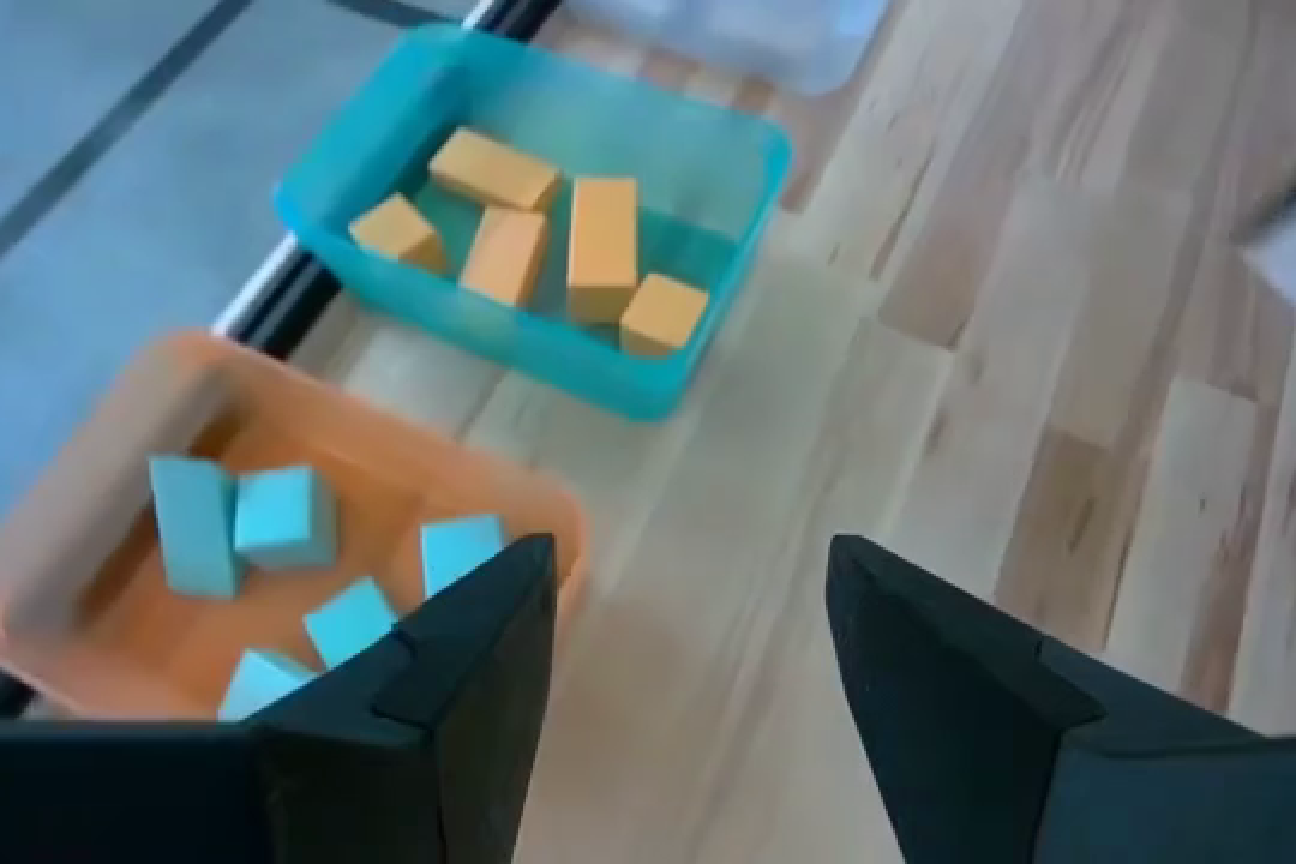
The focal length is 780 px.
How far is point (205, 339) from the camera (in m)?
0.292
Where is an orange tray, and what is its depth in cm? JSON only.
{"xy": [66, 610], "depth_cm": 29.4}
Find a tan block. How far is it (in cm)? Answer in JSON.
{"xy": [476, 166], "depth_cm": 37.9}
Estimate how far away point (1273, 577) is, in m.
0.298
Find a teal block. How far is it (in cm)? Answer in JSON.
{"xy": [188, 481], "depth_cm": 29.1}
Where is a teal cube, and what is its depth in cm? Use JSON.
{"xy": [354, 620], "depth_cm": 28.7}
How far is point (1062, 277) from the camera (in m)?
0.359
